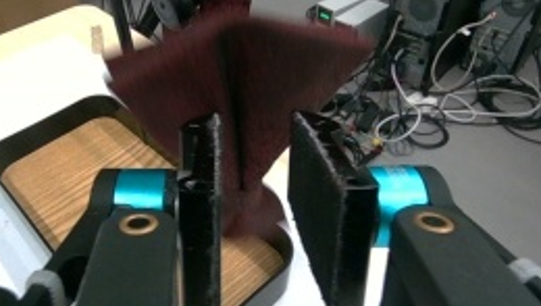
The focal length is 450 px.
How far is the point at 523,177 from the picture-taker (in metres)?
1.270

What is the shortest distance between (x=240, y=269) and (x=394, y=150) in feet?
3.743

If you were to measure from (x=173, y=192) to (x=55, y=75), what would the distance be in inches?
14.62

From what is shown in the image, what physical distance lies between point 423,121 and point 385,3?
18.92 inches

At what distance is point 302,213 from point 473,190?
4.064 feet

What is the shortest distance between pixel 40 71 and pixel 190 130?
0.371 metres

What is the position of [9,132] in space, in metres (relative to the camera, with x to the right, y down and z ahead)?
(-0.209, -0.016, 0.338)

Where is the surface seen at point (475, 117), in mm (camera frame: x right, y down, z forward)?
(600, -107, 1428)

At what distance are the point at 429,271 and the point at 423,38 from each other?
56.73 inches

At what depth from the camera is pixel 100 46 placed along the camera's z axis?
45.7 centimetres

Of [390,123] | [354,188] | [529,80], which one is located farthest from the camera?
[529,80]

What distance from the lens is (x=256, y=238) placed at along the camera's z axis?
262mm

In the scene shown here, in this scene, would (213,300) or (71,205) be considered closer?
(213,300)

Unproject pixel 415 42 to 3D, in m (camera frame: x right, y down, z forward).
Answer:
(0.428, -0.333, 1.412)

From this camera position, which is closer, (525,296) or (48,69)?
(525,296)

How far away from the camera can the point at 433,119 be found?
140.7cm

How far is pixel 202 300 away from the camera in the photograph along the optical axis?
84mm

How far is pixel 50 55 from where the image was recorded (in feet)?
1.383

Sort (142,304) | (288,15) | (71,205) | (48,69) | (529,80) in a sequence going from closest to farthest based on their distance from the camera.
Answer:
(142,304) < (71,205) < (48,69) < (529,80) < (288,15)

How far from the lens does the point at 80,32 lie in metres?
0.491

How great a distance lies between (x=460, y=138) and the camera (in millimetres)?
1369

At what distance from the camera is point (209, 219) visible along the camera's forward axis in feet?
0.257

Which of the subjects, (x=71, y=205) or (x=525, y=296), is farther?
(x=71, y=205)
